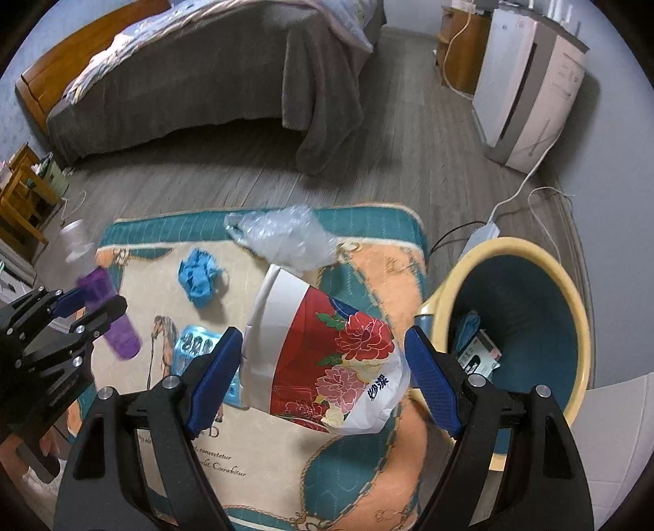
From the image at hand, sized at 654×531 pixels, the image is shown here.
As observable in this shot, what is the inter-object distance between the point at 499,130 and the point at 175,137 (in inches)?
49.41

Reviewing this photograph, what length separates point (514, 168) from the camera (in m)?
0.662

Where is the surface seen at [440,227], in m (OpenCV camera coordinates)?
(0.286, -0.097, 0.567)

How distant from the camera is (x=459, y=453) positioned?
4.2 cm

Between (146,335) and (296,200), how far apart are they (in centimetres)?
47.7

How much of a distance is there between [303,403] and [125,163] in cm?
128.0

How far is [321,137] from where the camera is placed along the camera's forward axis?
0.596 m

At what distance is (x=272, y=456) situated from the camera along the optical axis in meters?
0.187

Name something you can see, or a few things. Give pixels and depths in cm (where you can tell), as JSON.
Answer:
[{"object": "floral bag", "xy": [327, 355], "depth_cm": 10.5}, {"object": "blue glove", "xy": [198, 280], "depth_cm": 23.4}, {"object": "bin", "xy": [572, 294]}]

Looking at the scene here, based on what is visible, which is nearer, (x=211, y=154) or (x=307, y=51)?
(x=307, y=51)

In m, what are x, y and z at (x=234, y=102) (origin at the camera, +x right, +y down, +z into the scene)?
(-0.240, -0.446, 0.544)

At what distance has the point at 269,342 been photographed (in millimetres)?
103

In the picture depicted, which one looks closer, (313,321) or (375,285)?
(313,321)

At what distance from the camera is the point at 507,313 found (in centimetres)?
32.0

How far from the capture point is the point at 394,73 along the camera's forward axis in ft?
3.390

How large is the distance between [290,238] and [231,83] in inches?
22.21

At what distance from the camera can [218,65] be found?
1.481 ft

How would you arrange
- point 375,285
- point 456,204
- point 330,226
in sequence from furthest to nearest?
point 456,204 → point 330,226 → point 375,285
